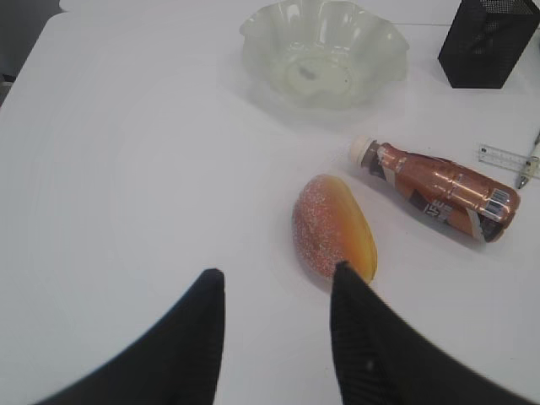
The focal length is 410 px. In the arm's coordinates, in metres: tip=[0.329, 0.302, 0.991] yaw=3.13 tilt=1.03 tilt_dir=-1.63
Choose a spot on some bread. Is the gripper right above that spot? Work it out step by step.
Bread: pixel (333, 226)
Going straight down, the gripper lands: below the image
Gap right in the image ≈ 0.065 m
Gap up in the image ≈ 0.141 m
Image right, in the arm's axes = (cos(yaw), sin(yaw)) = (cos(3.13), sin(3.13)) = (-1.000, 0.012)
Image up, in the arm's axes = (-sin(yaw), cos(yaw)) = (-0.012, -1.000)
Move = gap right * image right + gap up * image up = 0.065 * (-1.000, 0.012) + 0.141 * (-0.012, -1.000) = (-0.067, -0.140) m
New position = tip + move = (0.329, 0.302) + (-0.067, -0.140) = (0.262, 0.162) m
Distance to move = sqrt((-0.067)^2 + (-0.140)^2) = 0.155 m
Lined up (within 0.02 m)? 0.155 >= 0.02, so no
